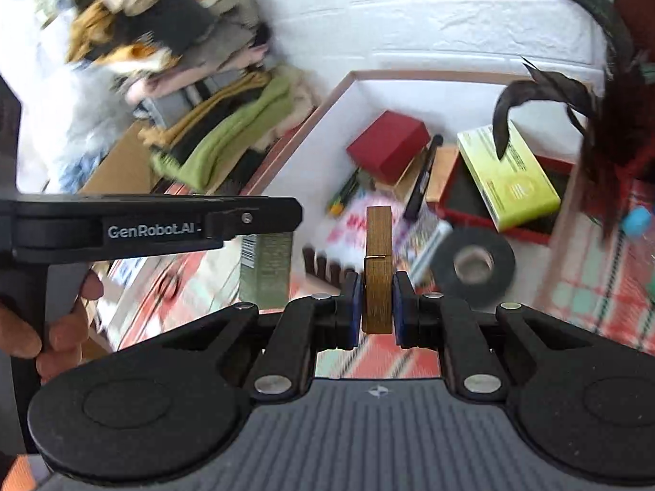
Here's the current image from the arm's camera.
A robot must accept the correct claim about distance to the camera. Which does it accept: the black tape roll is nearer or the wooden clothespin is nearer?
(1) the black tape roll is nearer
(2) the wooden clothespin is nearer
(2)
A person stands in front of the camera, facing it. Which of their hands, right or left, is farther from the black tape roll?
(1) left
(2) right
(2)
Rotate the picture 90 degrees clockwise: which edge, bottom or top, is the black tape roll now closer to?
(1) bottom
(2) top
(1)
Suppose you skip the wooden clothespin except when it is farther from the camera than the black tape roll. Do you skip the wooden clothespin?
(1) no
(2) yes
(2)
